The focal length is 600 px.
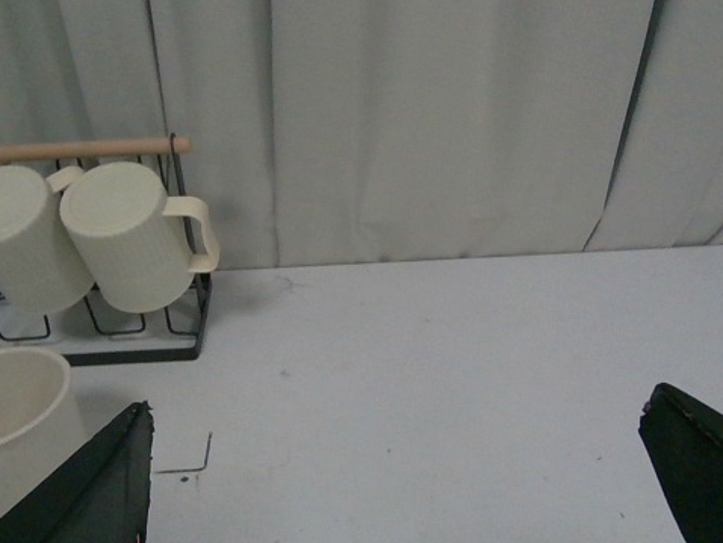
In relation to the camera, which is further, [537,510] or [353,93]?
[353,93]

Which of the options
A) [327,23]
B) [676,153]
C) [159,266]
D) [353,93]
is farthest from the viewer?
[676,153]

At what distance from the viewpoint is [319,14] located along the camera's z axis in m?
0.481

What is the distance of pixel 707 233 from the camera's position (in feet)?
2.238

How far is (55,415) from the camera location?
0.337 meters

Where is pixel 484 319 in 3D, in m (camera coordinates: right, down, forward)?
(0.114, 0.045, 0.571)

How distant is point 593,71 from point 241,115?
12.24 inches

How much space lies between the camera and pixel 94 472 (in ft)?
0.255

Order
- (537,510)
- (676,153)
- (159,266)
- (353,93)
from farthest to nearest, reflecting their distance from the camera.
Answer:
(676,153) → (353,93) → (159,266) → (537,510)

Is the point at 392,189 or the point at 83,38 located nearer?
the point at 83,38

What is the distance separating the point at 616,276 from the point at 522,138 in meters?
0.185

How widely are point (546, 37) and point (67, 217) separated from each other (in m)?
0.410

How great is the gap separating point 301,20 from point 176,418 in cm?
33.0

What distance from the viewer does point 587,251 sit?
0.681 metres

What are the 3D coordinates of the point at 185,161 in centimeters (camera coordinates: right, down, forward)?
(-15.5, -9.7, 51.9)

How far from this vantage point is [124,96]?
19.73 inches

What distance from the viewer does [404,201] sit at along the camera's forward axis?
607mm

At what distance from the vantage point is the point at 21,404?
399mm

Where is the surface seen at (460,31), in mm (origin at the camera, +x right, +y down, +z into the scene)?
(82, -201, 506)

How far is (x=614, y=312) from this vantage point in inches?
22.98

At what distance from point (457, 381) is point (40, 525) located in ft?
1.468

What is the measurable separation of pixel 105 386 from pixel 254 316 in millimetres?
149

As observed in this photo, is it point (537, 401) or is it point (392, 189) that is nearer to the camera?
point (537, 401)
